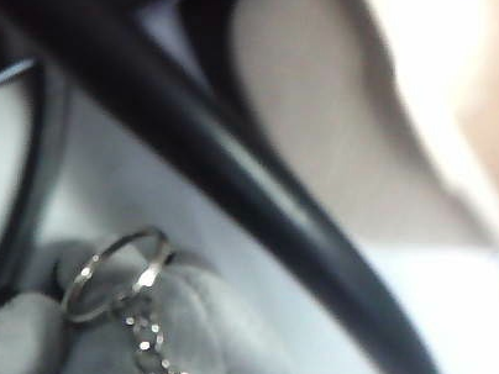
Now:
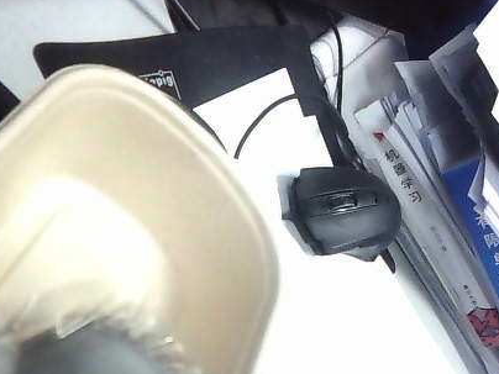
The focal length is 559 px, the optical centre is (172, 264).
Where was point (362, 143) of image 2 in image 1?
out of view
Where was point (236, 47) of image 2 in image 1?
out of view
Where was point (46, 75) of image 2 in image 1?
out of view
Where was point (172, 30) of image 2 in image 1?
out of view
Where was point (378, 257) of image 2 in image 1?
out of view
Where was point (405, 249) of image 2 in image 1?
out of view
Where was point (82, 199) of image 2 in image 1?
out of view
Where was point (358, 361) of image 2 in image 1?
out of view
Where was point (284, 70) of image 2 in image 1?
out of view
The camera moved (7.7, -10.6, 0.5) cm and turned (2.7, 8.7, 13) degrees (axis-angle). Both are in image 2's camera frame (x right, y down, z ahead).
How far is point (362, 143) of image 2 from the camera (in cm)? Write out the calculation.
In image 1: out of view, so can't triangulate
Estimated depth ≈ 45.8 cm
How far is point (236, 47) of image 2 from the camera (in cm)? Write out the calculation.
In image 1: out of view, so can't triangulate
Estimated depth ≈ 38.9 cm
